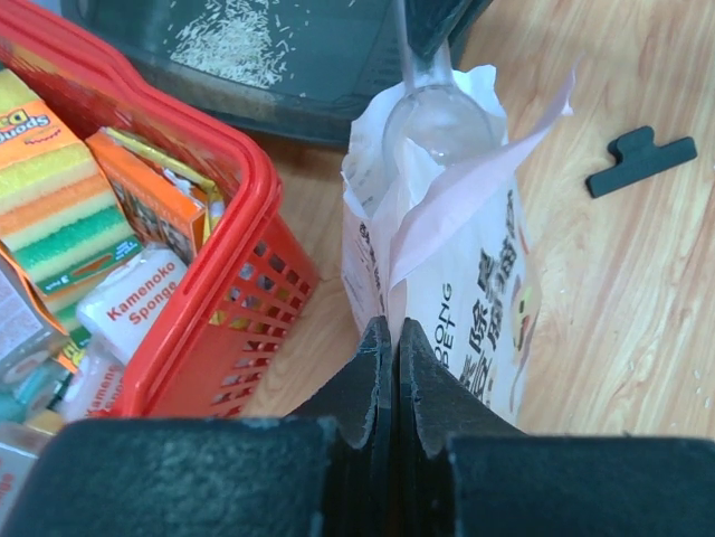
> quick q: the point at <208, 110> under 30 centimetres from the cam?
No
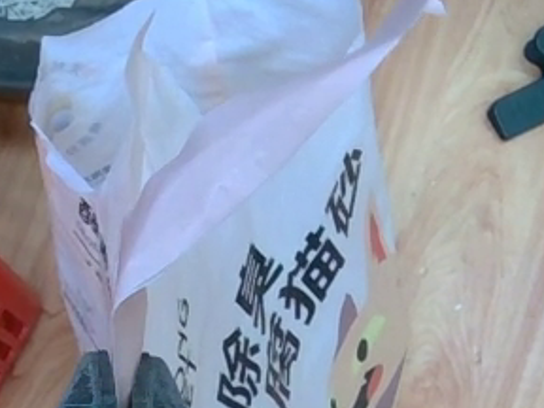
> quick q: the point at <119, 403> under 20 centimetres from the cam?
Yes
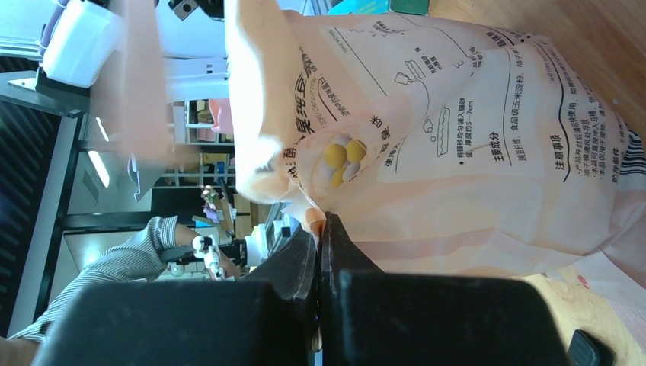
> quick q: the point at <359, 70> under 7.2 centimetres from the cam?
No
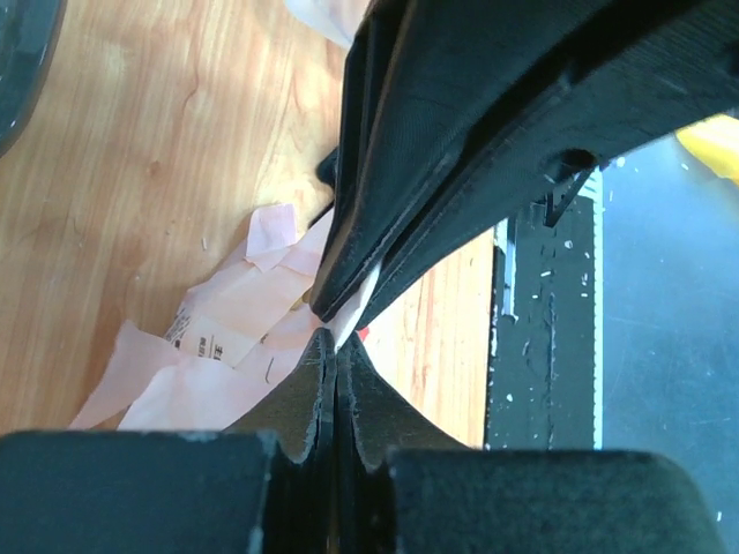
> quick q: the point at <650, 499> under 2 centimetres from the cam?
No
